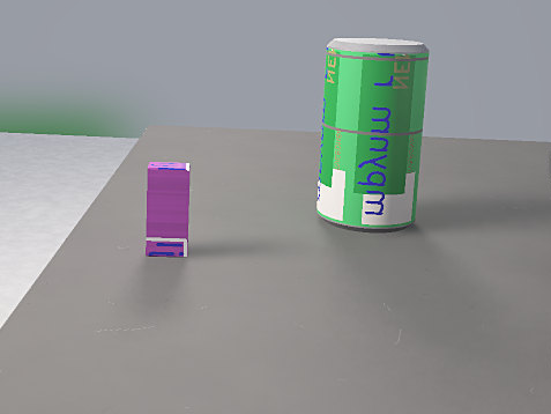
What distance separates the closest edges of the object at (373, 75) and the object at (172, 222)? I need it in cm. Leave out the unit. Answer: 11
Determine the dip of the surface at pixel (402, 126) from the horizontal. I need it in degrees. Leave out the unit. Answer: 90
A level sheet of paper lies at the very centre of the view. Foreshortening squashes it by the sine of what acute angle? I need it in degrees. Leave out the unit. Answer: 15
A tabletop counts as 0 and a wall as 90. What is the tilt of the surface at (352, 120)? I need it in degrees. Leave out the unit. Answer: 90
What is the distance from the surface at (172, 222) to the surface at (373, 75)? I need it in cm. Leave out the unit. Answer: 16
